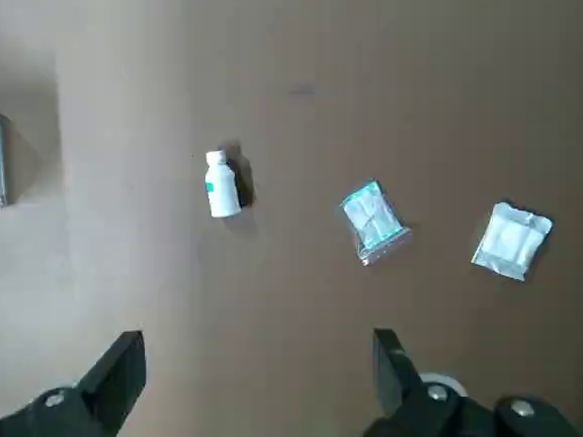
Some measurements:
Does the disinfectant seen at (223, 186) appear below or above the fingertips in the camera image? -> The disinfectant seen at (223, 186) appears above the fingertips in the camera image.
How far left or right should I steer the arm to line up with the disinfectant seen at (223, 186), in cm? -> Probably 8.4 centimetres left.
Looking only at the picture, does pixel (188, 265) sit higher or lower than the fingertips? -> Pixel (188, 265) is higher in the picture.
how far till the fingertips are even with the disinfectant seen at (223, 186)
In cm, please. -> 43.7 centimetres.
